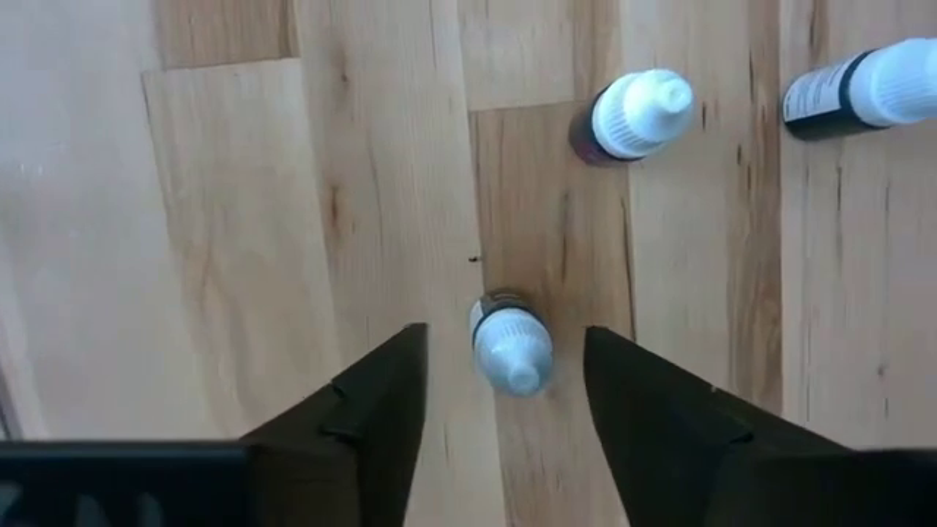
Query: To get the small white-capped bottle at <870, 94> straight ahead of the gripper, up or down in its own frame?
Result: Up.
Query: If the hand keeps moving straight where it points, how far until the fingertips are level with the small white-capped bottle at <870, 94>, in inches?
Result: Approx. 0.6 inches.
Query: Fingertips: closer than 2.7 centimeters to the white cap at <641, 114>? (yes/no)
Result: No.
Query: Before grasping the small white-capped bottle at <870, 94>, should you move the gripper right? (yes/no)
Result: Yes.
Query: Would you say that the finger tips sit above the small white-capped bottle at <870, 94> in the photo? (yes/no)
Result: No.
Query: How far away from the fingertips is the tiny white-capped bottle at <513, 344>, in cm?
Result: Approx. 0.9 centimeters.
